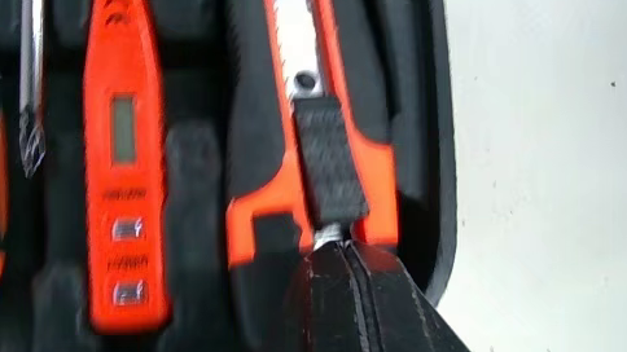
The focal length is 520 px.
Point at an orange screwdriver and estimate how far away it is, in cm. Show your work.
Location: (121, 168)
Endpoints: (84, 128), (163, 126)
Span in the image = sqrt((163 - 84)**2 + (128 - 126)**2) = 79 px
Actual span ~ 1.6 cm
Distance = focal length * actual span / span in the image = 520 * 1.6 / 79 = 10.5 cm
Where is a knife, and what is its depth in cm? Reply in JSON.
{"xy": [311, 91], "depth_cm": 11.2}
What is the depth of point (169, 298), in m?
0.10
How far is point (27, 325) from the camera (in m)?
0.10
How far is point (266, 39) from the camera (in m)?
0.11
